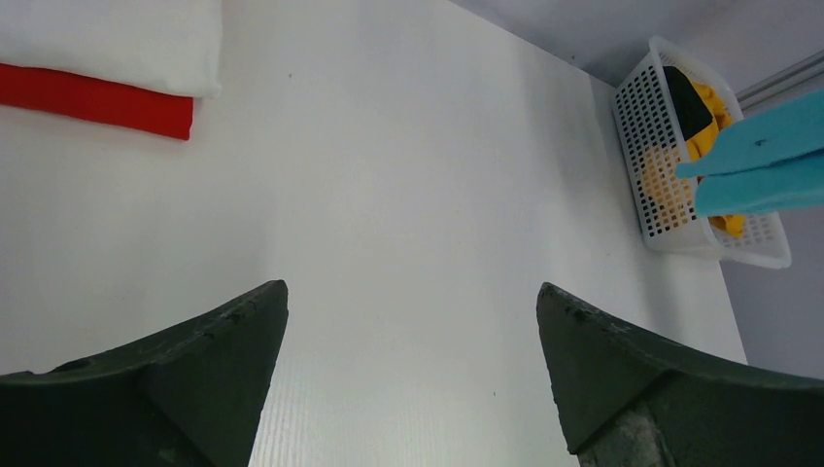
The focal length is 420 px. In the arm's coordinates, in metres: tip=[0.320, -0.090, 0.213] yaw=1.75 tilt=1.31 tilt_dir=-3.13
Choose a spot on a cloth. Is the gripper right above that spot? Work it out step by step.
Cloth: at (61, 92)
Spot straight below the gripper: (269, 353)
Error right in the image ≈ -0.160 m
Error up in the image ≈ 0.153 m
Image right, in the arm's axes = (cos(yaw), sin(yaw)) = (cos(1.75), sin(1.75)) = (-0.178, 0.984)
Image up, in the arm's axes = (-sin(yaw), cos(yaw)) = (-0.984, -0.178)
Move = error right × image right + error up × image up = -0.160 × (-0.178, 0.984) + 0.153 × (-0.984, -0.178) = (-0.122, -0.185) m
Goal = tip + move = (0.320, -0.090) + (-0.122, -0.185) = (0.198, -0.275) m
Distance to move = √((-0.122)² + (-0.185)²) = 0.222 m
Lined up (within 0.02 m)? 0.222 ≥ 0.02, so no
